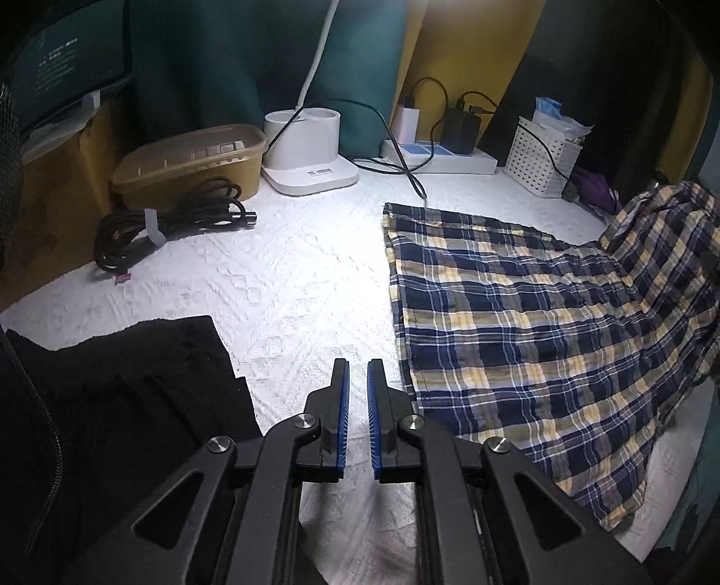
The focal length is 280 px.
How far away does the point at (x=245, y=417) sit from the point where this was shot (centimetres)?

~12.4 cm

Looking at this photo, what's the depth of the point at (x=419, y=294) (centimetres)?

~19.1 cm

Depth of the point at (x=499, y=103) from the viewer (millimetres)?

~331 mm

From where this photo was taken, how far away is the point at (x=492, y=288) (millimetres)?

~203 mm

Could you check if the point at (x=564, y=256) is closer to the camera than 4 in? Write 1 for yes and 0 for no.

0

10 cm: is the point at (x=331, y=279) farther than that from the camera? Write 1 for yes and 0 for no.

1

